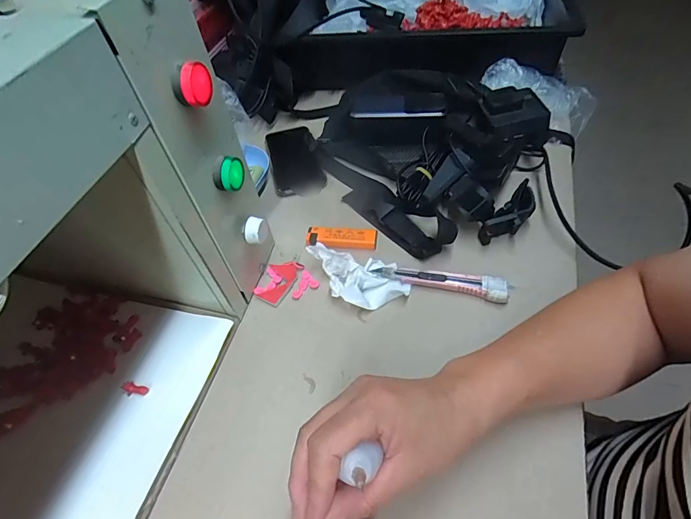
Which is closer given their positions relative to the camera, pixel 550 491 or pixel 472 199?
pixel 550 491

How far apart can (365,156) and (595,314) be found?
0.342m

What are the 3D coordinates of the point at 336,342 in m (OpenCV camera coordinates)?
(-0.009, 0.082, 0.388)

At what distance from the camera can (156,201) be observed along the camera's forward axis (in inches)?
10.88

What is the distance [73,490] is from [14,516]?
4.1 cm

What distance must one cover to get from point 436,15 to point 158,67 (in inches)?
26.21

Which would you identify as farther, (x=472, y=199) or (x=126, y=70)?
(x=472, y=199)

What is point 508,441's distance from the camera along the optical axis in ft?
1.023

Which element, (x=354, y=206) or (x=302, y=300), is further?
(x=354, y=206)

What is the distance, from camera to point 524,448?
0.309 meters

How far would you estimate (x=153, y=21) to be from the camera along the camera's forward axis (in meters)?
0.241

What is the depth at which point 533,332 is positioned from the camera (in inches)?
12.12

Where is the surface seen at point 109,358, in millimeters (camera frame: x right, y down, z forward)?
(-223, 94, 372)

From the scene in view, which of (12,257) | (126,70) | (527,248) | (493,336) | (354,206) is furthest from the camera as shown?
(354,206)

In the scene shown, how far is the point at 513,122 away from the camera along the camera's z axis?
0.486 metres

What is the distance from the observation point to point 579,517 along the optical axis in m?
0.285

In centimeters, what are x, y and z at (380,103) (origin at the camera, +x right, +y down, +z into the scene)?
(4.8, -21.3, 54.0)

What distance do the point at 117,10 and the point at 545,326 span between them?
13.85 inches

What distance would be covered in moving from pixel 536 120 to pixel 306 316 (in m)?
0.361

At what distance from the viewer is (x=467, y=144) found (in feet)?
1.551

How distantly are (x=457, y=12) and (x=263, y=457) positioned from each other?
0.783m

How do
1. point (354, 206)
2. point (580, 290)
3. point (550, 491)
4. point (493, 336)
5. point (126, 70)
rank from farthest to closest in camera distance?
1. point (354, 206)
2. point (493, 336)
3. point (580, 290)
4. point (550, 491)
5. point (126, 70)

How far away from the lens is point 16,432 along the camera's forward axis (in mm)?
334
